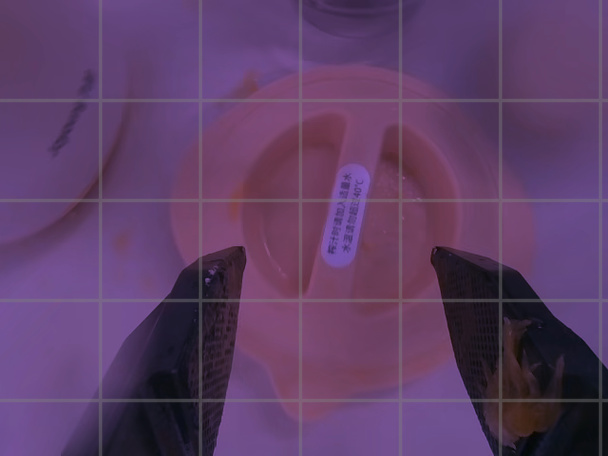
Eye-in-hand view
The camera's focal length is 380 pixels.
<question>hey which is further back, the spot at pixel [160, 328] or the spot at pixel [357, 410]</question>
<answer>spot at pixel [357, 410]</answer>
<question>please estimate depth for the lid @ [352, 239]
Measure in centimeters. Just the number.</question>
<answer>13.4</answer>
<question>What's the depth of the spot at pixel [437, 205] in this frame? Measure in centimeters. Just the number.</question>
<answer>14.0</answer>
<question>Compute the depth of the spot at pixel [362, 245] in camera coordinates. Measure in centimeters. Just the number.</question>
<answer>13.8</answer>
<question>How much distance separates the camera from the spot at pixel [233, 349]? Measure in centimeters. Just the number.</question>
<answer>8.9</answer>
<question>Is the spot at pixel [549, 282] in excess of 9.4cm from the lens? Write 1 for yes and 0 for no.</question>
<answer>1</answer>
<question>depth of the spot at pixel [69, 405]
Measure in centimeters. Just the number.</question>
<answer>13.7</answer>
